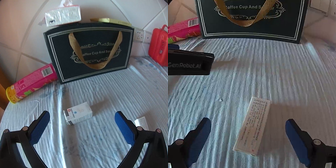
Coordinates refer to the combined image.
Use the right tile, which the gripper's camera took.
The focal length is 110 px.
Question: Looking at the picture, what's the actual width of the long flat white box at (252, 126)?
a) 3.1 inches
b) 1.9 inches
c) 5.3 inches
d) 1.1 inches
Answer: d) 1.1 inches

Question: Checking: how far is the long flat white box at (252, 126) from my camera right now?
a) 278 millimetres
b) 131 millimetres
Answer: b) 131 millimetres

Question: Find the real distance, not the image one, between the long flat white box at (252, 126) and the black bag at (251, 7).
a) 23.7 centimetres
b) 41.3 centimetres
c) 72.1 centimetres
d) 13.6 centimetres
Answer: a) 23.7 centimetres

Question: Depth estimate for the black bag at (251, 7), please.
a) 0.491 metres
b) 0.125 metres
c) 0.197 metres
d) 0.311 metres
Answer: c) 0.197 metres

